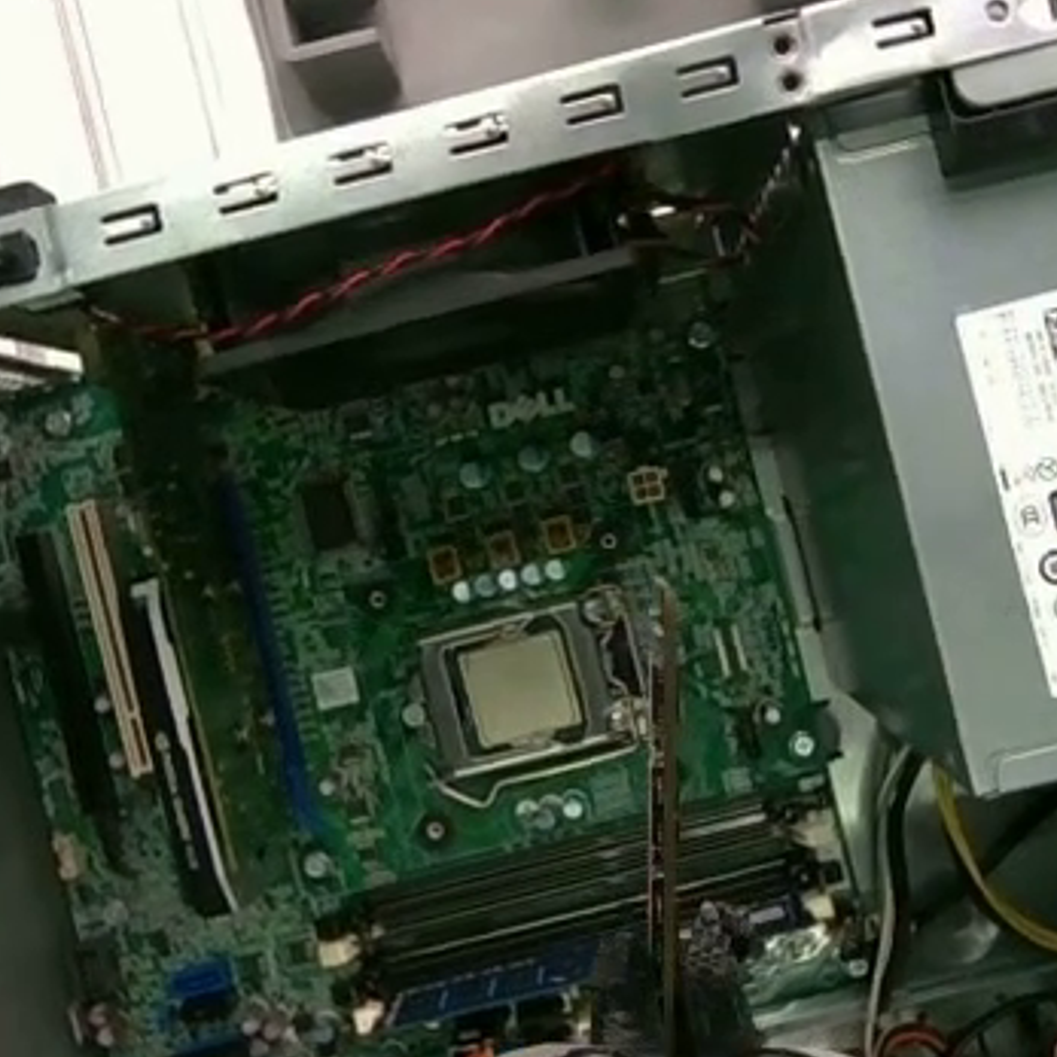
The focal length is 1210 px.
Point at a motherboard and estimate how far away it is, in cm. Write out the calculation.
Position in the image: (330, 650)
Opposite edges: (35, 765), (795, 605)
Size in pixels = sqrt((795 - 35)**2 + (765 - 605)**2) = 777 px
Actual size ~ 24.5 cm
Distance = focal length * actual size / size in pixels = 1210 * 24.5 / 777 = 38.2 cm
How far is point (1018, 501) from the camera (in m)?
0.236
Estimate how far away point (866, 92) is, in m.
0.227
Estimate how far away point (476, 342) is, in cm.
29.6
